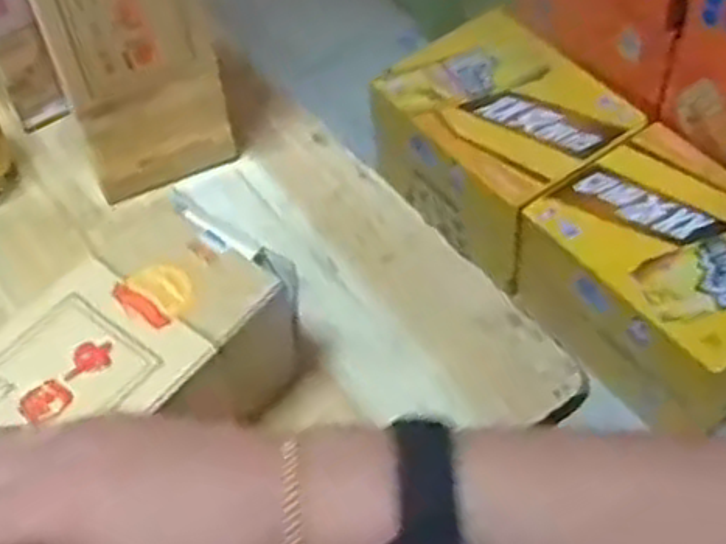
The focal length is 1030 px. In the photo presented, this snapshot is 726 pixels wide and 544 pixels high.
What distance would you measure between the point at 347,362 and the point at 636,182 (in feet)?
2.185

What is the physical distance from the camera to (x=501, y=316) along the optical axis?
0.592 m

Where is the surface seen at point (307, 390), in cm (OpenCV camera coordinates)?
(-3.1, 6.6, 57.5)

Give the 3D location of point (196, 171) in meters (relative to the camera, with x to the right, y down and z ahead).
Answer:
(-0.108, -0.065, 0.671)

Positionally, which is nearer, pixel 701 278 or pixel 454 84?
pixel 701 278

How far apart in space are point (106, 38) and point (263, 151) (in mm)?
142

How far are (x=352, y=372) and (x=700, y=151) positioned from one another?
700 mm

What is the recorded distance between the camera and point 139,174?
66.0 centimetres

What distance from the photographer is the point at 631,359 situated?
43.39 inches

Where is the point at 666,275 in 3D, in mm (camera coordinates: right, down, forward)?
(310, 4, 1064)

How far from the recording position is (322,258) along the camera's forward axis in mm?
629

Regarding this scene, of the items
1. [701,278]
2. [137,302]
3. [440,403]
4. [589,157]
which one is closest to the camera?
[137,302]

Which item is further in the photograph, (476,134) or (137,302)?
(476,134)

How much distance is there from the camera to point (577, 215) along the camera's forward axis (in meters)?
1.127

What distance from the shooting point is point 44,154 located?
69.6cm

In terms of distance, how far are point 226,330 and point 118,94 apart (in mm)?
181

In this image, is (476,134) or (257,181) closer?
(257,181)

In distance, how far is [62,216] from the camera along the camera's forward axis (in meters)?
0.661

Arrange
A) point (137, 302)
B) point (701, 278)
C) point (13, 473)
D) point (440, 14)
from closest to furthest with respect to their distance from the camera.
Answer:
point (13, 473) < point (137, 302) < point (701, 278) < point (440, 14)

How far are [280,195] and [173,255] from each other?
0.520 feet

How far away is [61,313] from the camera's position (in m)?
0.496

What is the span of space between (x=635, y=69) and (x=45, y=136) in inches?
28.29

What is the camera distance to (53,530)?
0.380 metres
